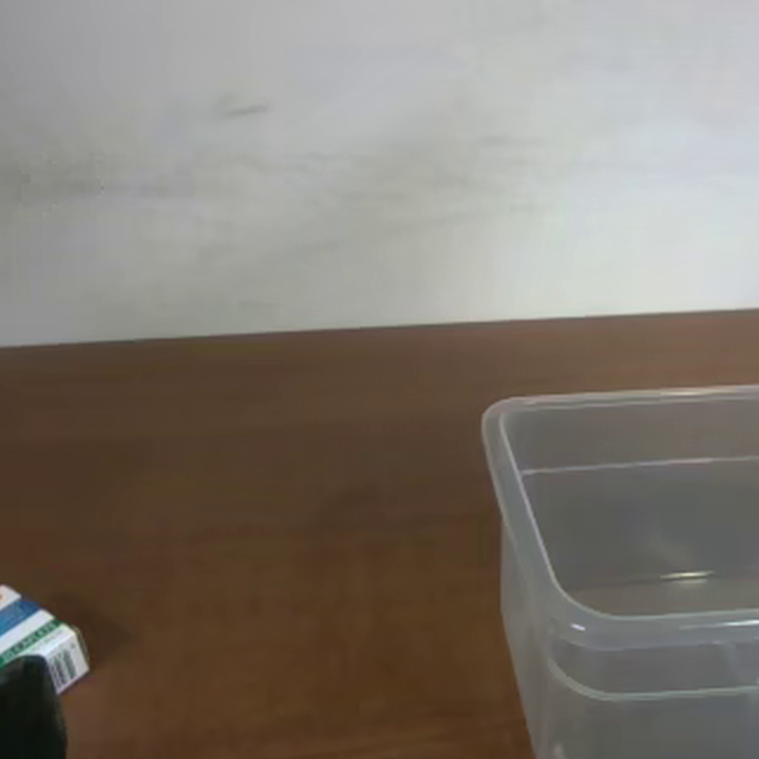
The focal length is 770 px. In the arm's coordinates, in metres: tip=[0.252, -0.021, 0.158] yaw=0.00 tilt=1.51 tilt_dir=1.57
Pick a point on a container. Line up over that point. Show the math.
Container: at (750, 525)
Going straight down, the gripper lands: below the image
Error right in the image ≈ 0.145 m
Error up in the image ≈ 0.213 m
Image right, in the arm's axes = (cos(yaw), sin(yaw)) = (cos(0.00), sin(0.00)) = (1.000, 0.000)
Image up, in the arm's axes = (-sin(yaw), cos(yaw)) = (0.000, 1.000)
Move = error right * image right + error up * image up = 0.145 * (1.000, 0.000) + 0.213 * (0.000, 1.000) = (0.145, 0.213) m
Target = tip + move = (0.252, -0.021) + (0.145, 0.213) = (0.397, 0.192) m
Length of the move = sqrt(0.145^2 + 0.213^2) = 0.258 m
Already lined up (within 0.02 m)? 0.258 >= 0.02, so no
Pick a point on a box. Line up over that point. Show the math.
Box: at (3, 630)
Going straight down, the gripper lands: below the image
Error right in the image ≈ -0.170 m
Error up in the image ≈ 0.155 m
Image right, in the arm's axes = (cos(yaw), sin(yaw)) = (cos(0.00), sin(0.00)) = (1.000, 0.000)
Image up, in the arm's axes = (-sin(yaw), cos(yaw)) = (0.000, 1.000)
Move = error right * image right + error up * image up = -0.170 * (1.000, 0.000) + 0.155 * (0.000, 1.000) = (-0.170, 0.155) m
Target = tip + move = (0.252, -0.021) + (-0.170, 0.155) = (0.082, 0.134) m
Length of the move = sqrt((-0.170)^2 + 0.155^2) = 0.230 m
Already lined up (within 0.02 m)? 0.230 >= 0.02, so no
